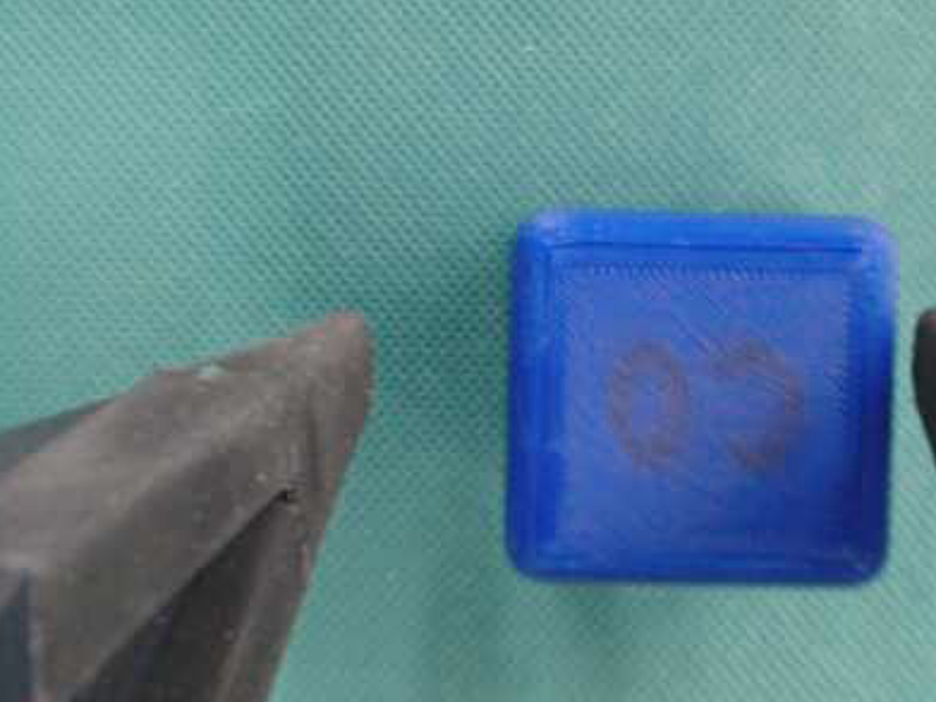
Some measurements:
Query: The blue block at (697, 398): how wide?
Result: 39mm
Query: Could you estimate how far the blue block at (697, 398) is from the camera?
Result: 153mm
